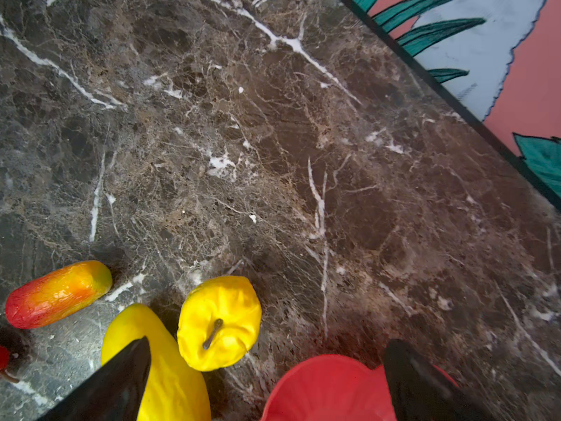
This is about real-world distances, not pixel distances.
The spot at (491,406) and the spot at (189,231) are 33.0 centimetres apart.
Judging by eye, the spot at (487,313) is 25.1 centimetres from the camera.
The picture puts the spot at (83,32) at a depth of 25.3 centimetres.
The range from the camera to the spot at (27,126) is 22.7 centimetres.
